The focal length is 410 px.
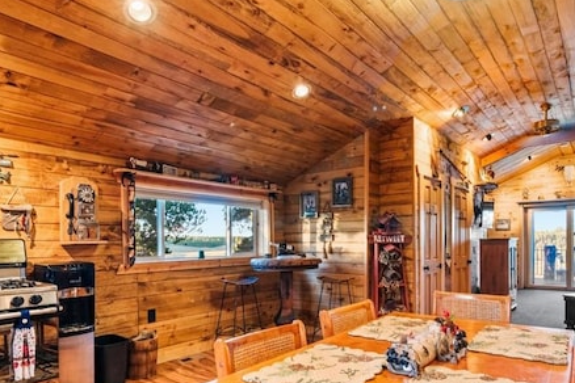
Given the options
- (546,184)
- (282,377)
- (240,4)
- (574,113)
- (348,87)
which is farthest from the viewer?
(546,184)

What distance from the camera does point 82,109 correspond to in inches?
121

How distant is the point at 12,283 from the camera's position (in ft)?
9.09

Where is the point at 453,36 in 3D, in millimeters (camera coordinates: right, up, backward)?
(1317, 1225, -3233)

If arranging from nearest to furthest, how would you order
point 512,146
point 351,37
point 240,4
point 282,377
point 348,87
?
point 282,377 → point 240,4 → point 351,37 → point 348,87 → point 512,146

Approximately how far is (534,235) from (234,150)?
838 centimetres

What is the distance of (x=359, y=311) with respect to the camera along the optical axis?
213 cm

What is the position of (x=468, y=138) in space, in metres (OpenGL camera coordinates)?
(2.70, 0.79, -6.03)

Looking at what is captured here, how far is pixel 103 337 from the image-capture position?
11.6 feet

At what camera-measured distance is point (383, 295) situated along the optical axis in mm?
4525

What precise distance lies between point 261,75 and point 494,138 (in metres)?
4.73

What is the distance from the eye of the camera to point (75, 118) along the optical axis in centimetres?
314

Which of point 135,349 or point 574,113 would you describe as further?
point 574,113

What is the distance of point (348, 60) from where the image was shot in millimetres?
3350

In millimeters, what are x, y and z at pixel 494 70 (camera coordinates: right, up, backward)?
(2008, 1172, -3931)

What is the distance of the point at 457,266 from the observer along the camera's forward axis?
235 inches

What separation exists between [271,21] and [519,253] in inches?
360

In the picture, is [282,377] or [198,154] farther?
[198,154]

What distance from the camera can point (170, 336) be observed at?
4.09 meters

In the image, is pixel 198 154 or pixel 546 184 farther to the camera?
pixel 546 184

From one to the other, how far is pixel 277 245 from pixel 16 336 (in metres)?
2.81

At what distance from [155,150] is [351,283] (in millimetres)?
2589

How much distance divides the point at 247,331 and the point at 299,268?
117 centimetres
